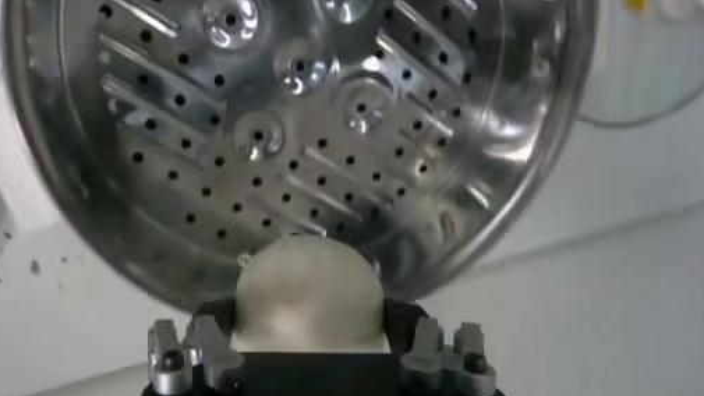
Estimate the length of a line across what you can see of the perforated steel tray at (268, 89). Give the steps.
Real size ≈ 29.0 cm
Edges: (21, 125), (569, 125)
Size in pixels = 569 - 21 = 548 px
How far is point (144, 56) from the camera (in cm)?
27.3
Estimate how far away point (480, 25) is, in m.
0.304
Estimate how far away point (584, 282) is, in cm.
52.3
